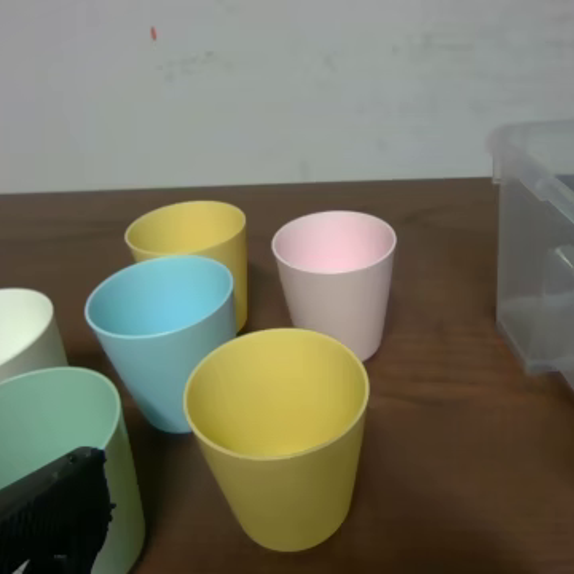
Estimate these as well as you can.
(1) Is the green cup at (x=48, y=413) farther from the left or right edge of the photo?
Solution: right
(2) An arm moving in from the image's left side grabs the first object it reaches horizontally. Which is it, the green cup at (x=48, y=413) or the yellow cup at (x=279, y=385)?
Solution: the green cup
